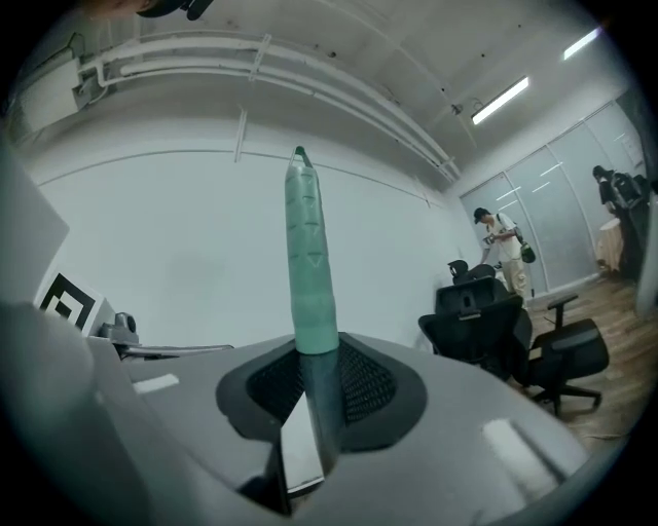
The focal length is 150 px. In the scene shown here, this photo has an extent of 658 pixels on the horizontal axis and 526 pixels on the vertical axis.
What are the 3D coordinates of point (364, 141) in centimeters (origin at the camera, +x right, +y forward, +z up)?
(50.3, 180.2, 161.9)

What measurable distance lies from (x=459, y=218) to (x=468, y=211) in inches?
9.22

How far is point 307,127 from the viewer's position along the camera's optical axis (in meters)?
1.328

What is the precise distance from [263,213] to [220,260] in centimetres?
34.5

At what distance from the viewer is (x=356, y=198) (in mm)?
1239

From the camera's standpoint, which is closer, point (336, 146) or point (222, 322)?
point (222, 322)

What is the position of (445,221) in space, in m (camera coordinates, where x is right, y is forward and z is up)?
(1.997, 2.228, 0.642)

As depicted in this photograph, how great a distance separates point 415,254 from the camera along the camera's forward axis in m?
1.416

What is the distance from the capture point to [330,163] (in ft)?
4.043

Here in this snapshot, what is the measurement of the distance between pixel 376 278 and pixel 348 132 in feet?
6.251

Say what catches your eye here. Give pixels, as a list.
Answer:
- broom (307, 257)

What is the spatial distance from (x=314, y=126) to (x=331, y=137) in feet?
0.730

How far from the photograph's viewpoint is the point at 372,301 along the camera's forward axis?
0.992 metres

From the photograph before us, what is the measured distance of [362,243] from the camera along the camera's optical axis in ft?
3.621

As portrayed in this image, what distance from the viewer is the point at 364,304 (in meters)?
0.952

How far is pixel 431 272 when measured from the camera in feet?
4.815

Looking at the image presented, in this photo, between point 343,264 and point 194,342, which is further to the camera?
point 343,264

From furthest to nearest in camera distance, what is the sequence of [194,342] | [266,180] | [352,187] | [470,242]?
[470,242] > [352,187] > [266,180] > [194,342]
